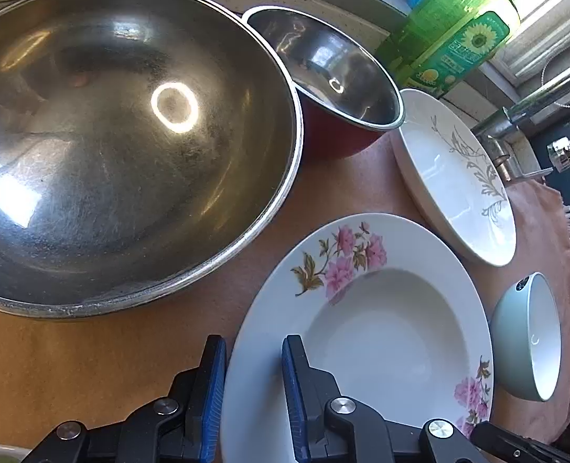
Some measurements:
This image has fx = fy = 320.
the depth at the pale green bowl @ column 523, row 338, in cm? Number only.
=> 17.5
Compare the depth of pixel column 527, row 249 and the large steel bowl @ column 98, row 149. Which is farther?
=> pixel column 527, row 249
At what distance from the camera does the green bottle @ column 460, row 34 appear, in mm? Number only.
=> 256
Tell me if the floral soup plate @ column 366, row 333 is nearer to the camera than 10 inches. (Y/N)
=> Y.
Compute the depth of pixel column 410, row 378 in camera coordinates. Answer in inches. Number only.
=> 6.5
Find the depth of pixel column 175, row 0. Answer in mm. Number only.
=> 110
